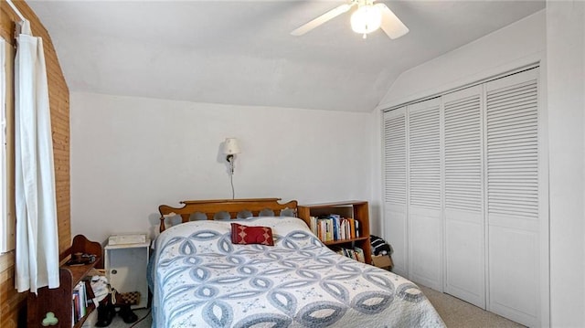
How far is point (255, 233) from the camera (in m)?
3.146
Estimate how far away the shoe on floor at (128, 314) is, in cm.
291.7
